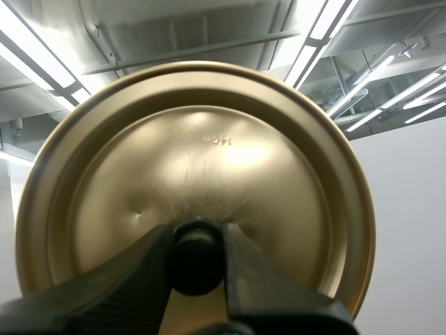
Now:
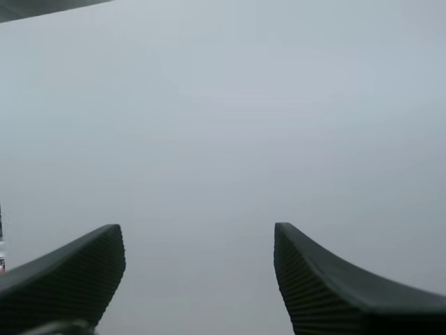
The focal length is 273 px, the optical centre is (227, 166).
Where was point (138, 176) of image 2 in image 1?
out of view
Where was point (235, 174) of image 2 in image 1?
out of view
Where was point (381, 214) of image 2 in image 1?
out of view
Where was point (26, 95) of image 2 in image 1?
out of view
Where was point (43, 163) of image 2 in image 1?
out of view
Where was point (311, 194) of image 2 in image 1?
out of view
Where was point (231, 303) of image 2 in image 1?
out of view
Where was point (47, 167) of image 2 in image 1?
out of view
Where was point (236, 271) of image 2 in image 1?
out of view
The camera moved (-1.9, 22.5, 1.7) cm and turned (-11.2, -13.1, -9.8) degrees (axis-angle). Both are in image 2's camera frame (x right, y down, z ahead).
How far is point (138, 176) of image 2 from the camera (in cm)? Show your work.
In image 1: out of view, so can't triangulate
Depth ≈ 47.4 cm
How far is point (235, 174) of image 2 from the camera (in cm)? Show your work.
In image 1: out of view, so can't triangulate
Depth ≈ 43.4 cm
